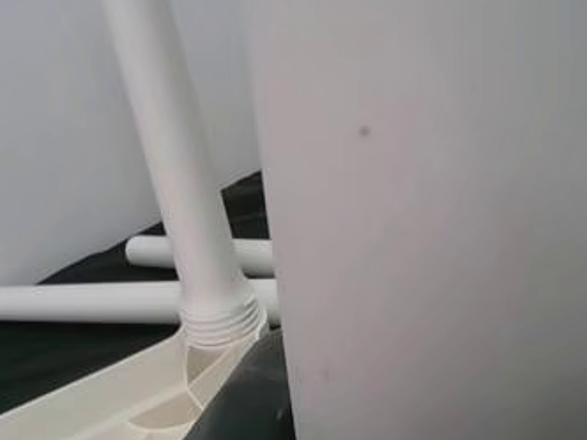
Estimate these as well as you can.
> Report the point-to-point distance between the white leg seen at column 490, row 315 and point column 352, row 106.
Just about 1.8 cm.
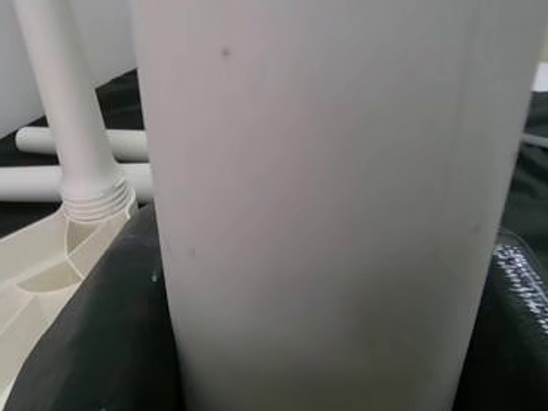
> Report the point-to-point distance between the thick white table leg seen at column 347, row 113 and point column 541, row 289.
Just about 3.3 cm.
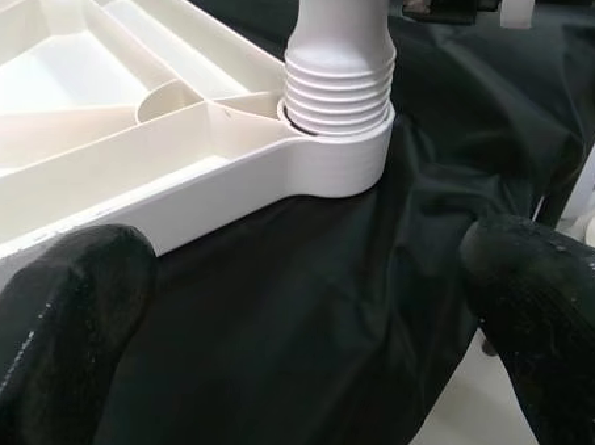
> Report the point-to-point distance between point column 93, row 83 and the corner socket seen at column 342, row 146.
Just about 15.2 cm.
